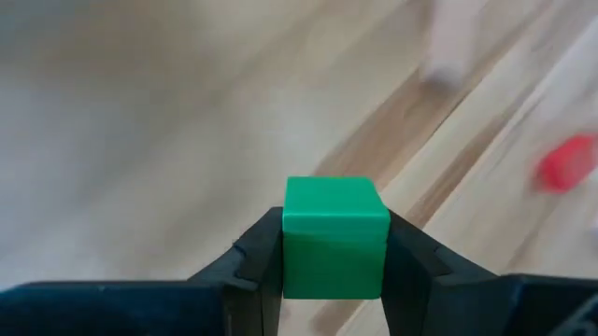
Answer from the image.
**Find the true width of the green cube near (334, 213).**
I'd say 2.9 centimetres.

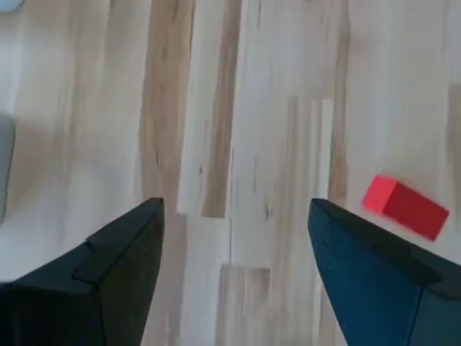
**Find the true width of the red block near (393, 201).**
I'd say 3.0 centimetres.

